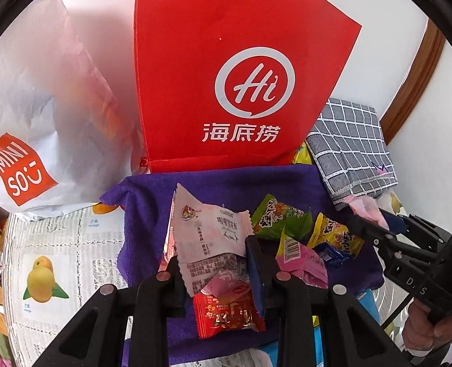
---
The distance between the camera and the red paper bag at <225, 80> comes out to sixteen centimetres.
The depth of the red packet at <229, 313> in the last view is fifteen centimetres.
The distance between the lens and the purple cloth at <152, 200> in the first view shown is twenty-two centimetres.
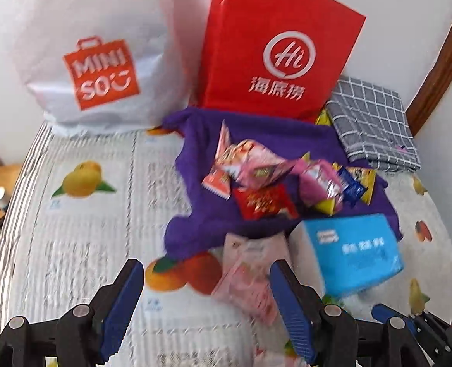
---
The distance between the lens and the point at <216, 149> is thirty-six centimetres.
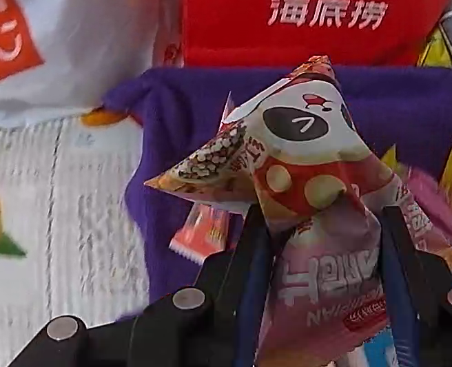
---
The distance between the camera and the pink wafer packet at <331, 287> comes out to ten centimetres.
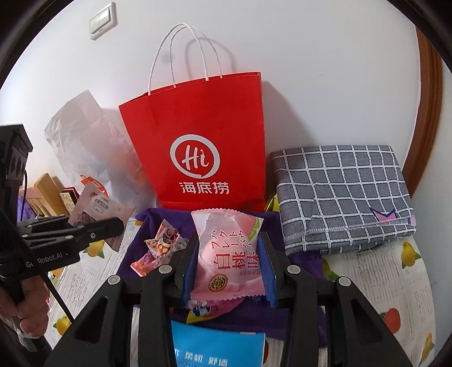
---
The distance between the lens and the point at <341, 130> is thirty-two centimetres.
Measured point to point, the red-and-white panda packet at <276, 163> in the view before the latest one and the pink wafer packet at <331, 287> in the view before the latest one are four centimetres apart.
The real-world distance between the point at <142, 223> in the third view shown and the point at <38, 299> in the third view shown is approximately ten centimetres.
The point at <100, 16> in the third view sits twenty-seven centimetres from the camera.
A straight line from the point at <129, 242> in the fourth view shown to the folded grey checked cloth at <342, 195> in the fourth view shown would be forty-seven centimetres long.
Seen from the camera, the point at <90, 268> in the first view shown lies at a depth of sixteen centimetres.
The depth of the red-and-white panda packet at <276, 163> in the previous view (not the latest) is ten centimetres.
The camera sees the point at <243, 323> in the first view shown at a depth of fifteen centimetres.
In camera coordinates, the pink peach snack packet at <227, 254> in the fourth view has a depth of ten centimetres.
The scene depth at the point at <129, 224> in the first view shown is eighteen centimetres.
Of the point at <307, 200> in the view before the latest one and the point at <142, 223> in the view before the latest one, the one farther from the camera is the point at <142, 223> in the view before the latest one.
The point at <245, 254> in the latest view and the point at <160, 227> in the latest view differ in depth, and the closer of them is the point at <245, 254> in the latest view.
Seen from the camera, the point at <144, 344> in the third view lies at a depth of seven centimetres.
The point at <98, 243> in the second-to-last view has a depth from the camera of twenty-nine centimetres.
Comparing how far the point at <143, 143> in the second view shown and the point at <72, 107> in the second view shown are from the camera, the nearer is the point at <72, 107> in the second view shown.
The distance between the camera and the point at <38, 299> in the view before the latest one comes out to twenty-seven centimetres.
